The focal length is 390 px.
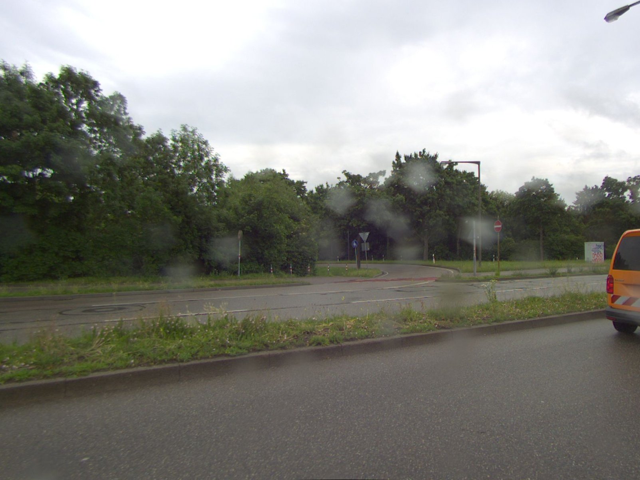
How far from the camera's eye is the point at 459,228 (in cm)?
6149

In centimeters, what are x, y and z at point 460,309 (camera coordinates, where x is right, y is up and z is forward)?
(251, -120, 685)

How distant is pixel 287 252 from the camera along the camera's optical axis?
30.6 metres

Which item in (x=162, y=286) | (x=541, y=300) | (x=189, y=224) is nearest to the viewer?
(x=541, y=300)

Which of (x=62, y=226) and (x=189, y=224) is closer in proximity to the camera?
(x=62, y=226)

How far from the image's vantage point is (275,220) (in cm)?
2763

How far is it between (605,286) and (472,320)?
200cm

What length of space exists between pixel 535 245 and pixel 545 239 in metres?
1.48

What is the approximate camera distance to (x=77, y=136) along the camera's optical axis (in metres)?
18.4

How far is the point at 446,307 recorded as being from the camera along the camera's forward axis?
6603 millimetres

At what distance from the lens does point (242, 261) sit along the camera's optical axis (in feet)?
87.6

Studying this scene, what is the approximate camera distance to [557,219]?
2701 inches

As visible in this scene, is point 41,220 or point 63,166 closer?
point 63,166

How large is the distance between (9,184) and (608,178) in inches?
2488

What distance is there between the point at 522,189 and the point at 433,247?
15.9 metres

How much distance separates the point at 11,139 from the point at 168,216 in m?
6.85

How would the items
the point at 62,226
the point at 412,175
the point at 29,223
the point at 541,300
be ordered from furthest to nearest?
the point at 412,175
the point at 62,226
the point at 29,223
the point at 541,300

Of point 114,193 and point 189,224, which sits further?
point 189,224

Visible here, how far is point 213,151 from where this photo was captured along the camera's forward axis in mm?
21966

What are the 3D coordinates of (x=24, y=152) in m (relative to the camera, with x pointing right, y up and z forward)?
(-11.34, 3.23, 16.09)

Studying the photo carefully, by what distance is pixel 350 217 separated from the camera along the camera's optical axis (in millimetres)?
37921

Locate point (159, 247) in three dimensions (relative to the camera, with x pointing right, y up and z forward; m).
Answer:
(-8.62, -0.37, 21.97)

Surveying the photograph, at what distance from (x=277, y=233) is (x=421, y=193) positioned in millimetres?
25387
